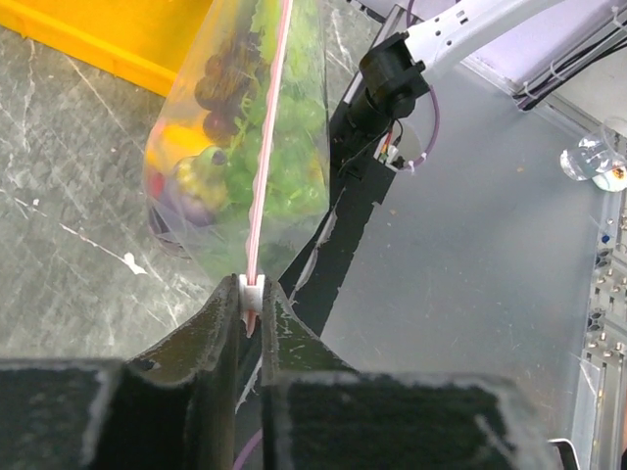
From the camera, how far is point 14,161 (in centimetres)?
46.6

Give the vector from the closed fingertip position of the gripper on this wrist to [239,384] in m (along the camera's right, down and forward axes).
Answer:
(-0.064, 0.151, 0.325)

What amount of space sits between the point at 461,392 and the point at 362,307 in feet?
1.769

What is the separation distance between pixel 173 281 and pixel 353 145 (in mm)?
324

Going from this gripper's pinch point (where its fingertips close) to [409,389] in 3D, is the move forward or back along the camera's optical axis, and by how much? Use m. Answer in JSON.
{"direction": "back", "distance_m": 0.114}

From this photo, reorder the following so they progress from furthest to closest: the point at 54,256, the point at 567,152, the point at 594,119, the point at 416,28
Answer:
the point at 594,119 > the point at 567,152 > the point at 416,28 > the point at 54,256

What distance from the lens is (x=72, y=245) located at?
18.11 inches

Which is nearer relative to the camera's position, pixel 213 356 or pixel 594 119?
pixel 213 356

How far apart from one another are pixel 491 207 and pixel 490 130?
0.504 ft

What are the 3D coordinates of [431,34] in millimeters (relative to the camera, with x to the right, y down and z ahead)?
(140, -240, 521)

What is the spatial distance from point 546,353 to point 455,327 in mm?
158

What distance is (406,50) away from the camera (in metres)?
0.537

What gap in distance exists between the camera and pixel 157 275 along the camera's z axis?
0.484 meters

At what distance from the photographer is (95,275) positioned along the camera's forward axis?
459mm

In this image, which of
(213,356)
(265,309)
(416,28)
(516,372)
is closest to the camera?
(213,356)

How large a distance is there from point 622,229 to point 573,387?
333 mm

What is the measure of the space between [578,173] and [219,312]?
869 mm

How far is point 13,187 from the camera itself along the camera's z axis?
0.457 meters

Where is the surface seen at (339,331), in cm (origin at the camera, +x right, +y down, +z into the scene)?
(3.1, 12.2, 54.1)

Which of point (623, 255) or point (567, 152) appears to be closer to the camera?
point (623, 255)

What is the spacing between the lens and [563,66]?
2.470 feet

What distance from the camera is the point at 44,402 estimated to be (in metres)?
0.030

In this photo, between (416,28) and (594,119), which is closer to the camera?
(416,28)

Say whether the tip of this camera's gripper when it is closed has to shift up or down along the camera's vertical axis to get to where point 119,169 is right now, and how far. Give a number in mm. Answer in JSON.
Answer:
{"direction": "up", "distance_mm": 100}

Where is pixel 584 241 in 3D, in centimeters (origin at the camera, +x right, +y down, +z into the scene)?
(45.9, 1.1, 76.4)

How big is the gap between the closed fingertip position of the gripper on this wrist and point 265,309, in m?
0.037

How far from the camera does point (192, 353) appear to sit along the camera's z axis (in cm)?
8.1
